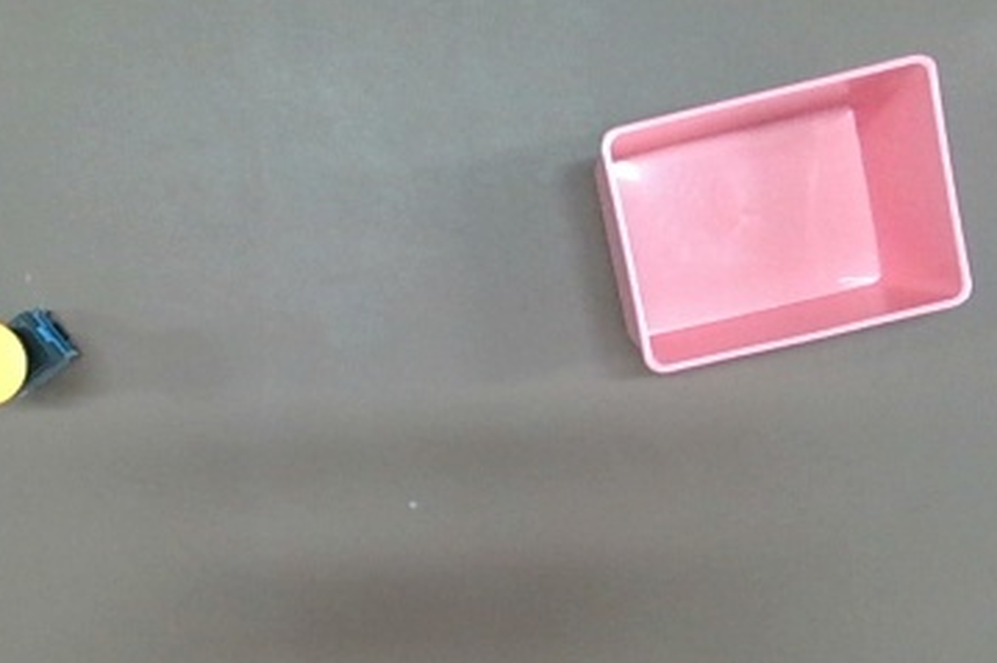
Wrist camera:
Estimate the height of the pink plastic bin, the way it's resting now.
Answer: 0.056 metres
